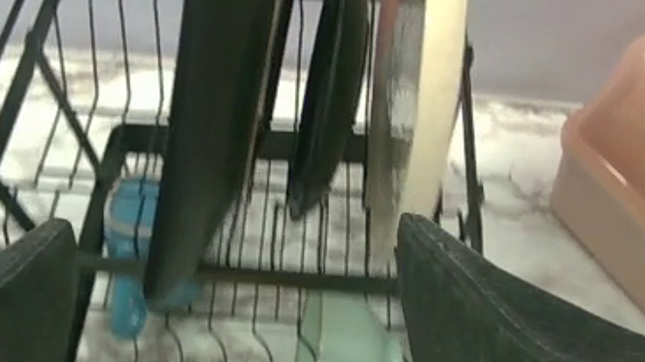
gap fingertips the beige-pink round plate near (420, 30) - 12.7 cm
